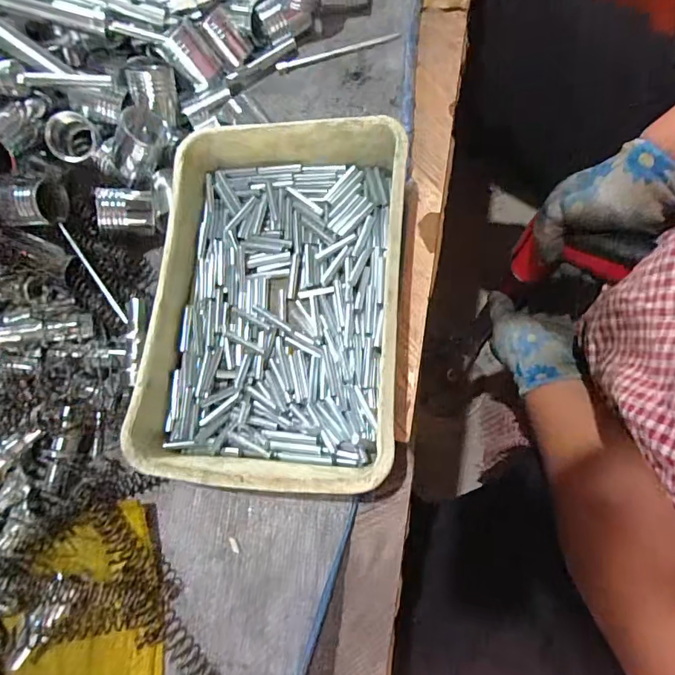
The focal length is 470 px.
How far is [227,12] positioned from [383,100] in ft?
0.42

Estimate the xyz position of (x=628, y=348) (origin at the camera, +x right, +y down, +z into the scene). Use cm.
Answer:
(19.8, 0.7, 32.0)

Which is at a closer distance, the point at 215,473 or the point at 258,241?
the point at 215,473

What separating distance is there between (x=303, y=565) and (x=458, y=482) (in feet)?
1.85

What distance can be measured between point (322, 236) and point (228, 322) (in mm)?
78

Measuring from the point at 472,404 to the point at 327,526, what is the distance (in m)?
0.60

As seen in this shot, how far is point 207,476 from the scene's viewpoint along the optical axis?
225mm

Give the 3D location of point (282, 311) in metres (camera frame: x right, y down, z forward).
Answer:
(-0.032, -0.016, 0.278)

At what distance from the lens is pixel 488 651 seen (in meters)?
0.29

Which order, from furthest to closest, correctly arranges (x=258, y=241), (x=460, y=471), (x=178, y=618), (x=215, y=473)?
(x=460, y=471)
(x=258, y=241)
(x=178, y=618)
(x=215, y=473)

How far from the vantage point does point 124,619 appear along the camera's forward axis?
244 millimetres

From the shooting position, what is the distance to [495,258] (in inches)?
38.62

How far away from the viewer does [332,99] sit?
0.32m

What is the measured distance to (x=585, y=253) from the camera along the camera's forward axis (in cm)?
40.3

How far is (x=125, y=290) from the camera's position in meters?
0.30

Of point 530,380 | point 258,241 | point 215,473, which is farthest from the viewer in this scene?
point 530,380

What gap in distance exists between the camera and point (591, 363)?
0.37 metres

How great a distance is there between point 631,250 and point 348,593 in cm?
33.9

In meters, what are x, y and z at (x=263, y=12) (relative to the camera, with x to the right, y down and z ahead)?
(-0.051, -0.225, 0.326)

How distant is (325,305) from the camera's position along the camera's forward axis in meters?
0.28

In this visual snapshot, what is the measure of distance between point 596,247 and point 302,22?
0.29 metres

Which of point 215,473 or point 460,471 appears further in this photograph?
point 460,471

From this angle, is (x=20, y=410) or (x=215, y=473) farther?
(x=20, y=410)
